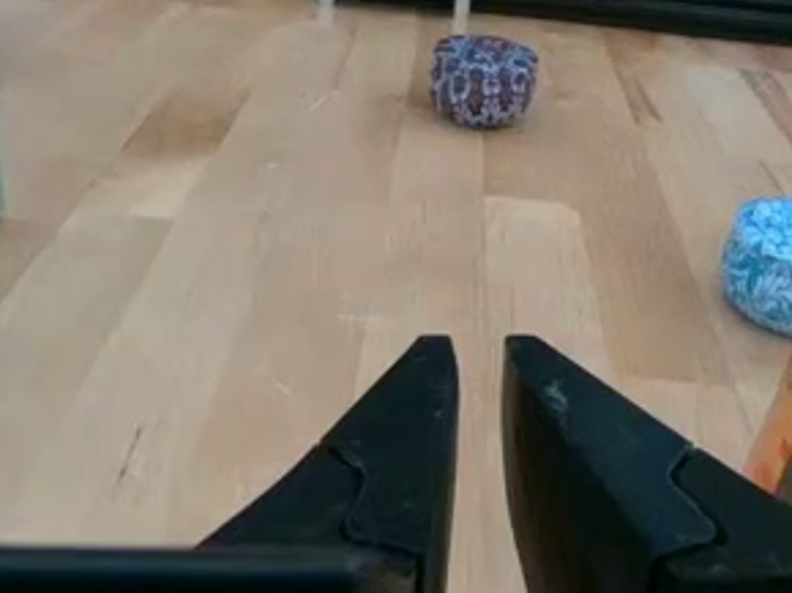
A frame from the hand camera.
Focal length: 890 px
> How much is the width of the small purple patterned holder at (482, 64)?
6.0 cm
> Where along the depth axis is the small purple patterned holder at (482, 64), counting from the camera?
50.7 cm
